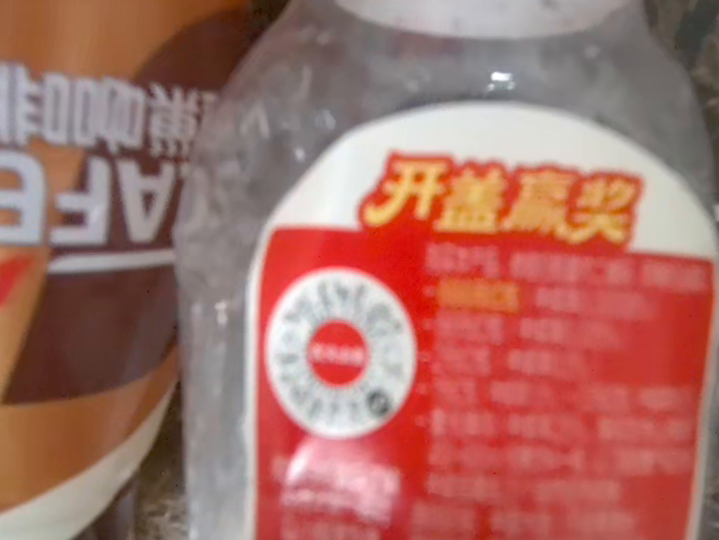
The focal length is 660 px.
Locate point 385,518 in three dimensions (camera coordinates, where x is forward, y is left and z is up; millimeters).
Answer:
(54, -2, -20)

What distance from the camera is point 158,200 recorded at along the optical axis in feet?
0.281

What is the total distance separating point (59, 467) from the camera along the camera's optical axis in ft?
0.301

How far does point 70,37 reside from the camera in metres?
0.076

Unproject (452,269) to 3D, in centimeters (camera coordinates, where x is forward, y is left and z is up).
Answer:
(5.4, -0.8, 0.0)

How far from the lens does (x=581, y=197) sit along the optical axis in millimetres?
54

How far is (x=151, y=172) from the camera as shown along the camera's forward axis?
84mm

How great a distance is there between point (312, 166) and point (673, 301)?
0.109ft

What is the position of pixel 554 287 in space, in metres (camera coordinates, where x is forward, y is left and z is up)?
(0.054, -0.017, -0.001)

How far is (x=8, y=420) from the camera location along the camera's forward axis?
0.284ft

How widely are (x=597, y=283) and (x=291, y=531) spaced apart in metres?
0.033

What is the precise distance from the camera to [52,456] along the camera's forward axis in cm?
9.1

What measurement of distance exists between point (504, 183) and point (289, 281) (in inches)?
0.77

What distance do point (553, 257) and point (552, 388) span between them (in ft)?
0.033

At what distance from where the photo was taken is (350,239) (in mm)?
55

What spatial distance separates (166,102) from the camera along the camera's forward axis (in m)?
0.083
